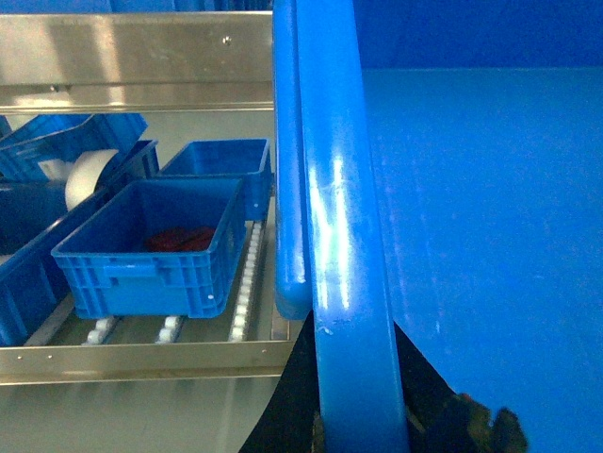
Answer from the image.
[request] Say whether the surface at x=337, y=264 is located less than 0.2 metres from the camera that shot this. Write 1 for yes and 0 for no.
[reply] 1
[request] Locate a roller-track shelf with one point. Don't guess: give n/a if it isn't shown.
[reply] x=240, y=284
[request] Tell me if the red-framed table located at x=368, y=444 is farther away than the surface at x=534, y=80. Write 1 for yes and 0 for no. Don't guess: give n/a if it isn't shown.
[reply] n/a
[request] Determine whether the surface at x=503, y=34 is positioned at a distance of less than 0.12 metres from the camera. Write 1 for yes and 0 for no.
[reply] 0
